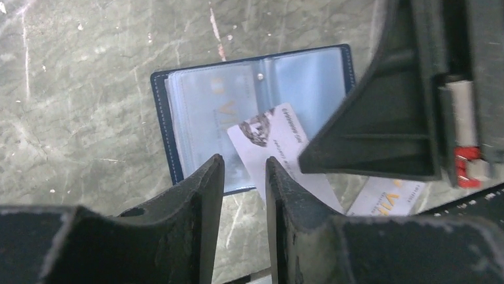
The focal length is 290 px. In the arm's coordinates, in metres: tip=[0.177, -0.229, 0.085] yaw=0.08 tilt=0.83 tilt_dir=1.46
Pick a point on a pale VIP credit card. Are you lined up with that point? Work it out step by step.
Pale VIP credit card: pixel (269, 136)
Going straight down, the gripper lands at: (232, 146)
Error right in the picture ~ 0.024 m
Error up in the picture ~ 0.009 m
Picture right, in the arm's axes = (cos(yaw), sin(yaw)) = (cos(0.08), sin(0.08)) = (0.997, 0.080)
Picture up, in the arm's axes = (-sin(yaw), cos(yaw)) = (-0.080, 0.997)
Move = error right * picture right + error up * picture up = 0.024 * (0.997, 0.080) + 0.009 * (-0.080, 0.997) = (0.023, 0.011) m
New position = tip + move = (0.177, -0.229) + (0.023, 0.011) = (0.200, -0.218) m
Length of the move = sqrt(0.023**2 + 0.011**2) = 0.025 m
Lined up (within 0.02 m)? 0.025 >= 0.02, so no
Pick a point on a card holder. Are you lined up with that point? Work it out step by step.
Card holder: pixel (211, 96)
Going straight down, the gripper lands at: (232, 146)
Error right in the picture ~ -0.014 m
Error up in the picture ~ 0.036 m
Picture right, in the arm's axes = (cos(yaw), sin(yaw)) = (cos(0.08), sin(0.08)) = (0.997, 0.080)
Picture up, in the arm's axes = (-sin(yaw), cos(yaw)) = (-0.080, 0.997)
Move = error right * picture right + error up * picture up = -0.014 * (0.997, 0.080) + 0.036 * (-0.080, 0.997) = (-0.017, 0.035) m
New position = tip + move = (0.177, -0.229) + (-0.017, 0.035) = (0.160, -0.194) m
Length of the move = sqrt((-0.017)**2 + 0.035**2) = 0.039 m
Lined up (within 0.02 m)? 0.039 >= 0.02, so no
